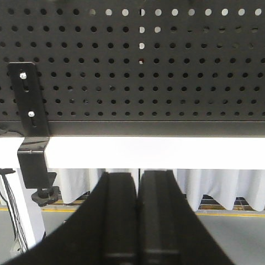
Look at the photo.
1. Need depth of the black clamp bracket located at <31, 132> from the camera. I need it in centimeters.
33
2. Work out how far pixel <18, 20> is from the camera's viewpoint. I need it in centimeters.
27
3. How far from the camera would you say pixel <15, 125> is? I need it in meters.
0.33
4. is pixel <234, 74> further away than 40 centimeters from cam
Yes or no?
no
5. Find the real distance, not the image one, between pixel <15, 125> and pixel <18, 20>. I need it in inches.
5
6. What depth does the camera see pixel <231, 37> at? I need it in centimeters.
27
